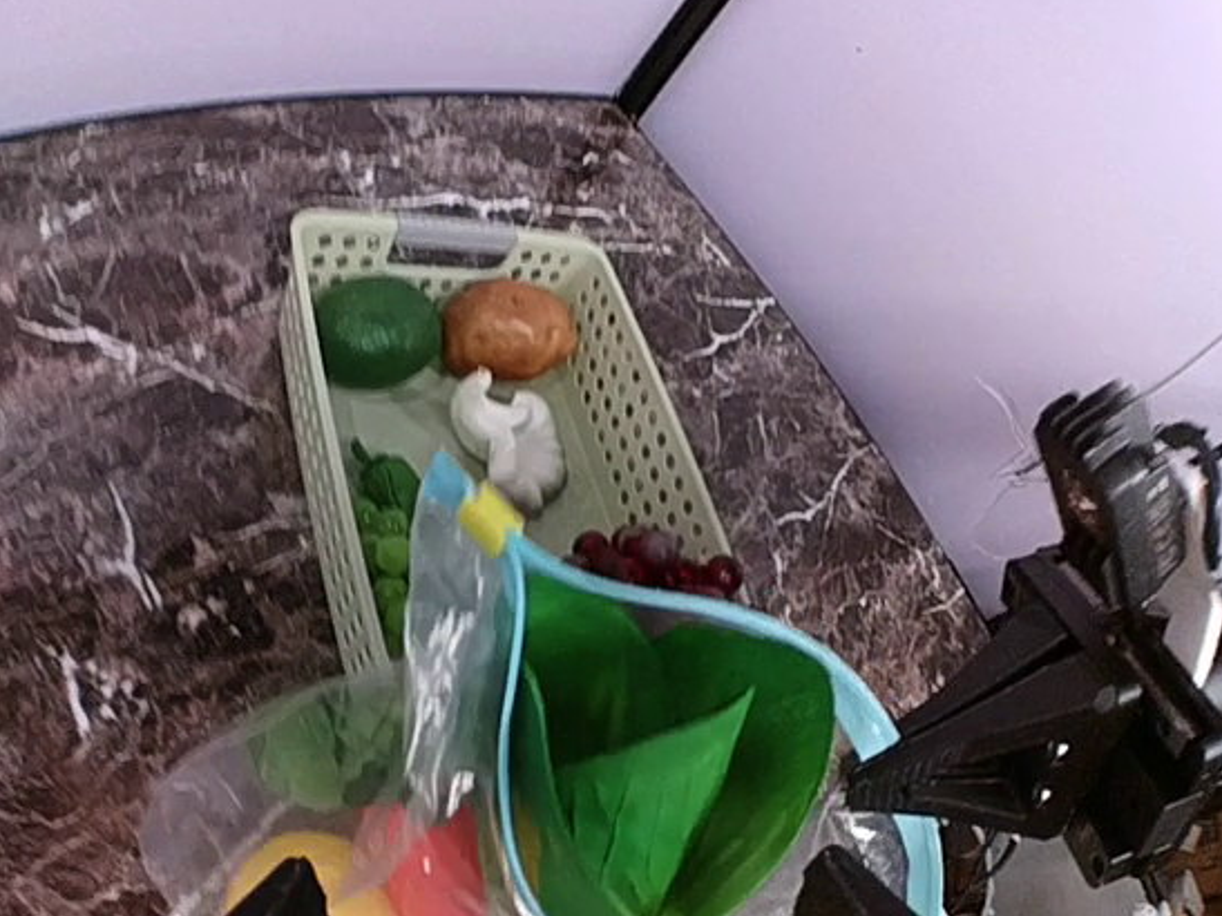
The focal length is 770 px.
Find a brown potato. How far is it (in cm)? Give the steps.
Location: (510, 329)
Endpoints: (511, 280), (511, 378)
Size in pixels = 378 - 280 = 98 px
Actual size ≈ 6.1 cm
Depth = focal length × actual size / size in pixels = 770 × 6.1 / 98 = 47.9 cm
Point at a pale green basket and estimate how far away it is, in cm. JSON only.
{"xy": [635, 470], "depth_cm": 47.1}
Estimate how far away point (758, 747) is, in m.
0.204
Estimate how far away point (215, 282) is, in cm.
43.8
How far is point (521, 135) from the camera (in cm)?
66.7
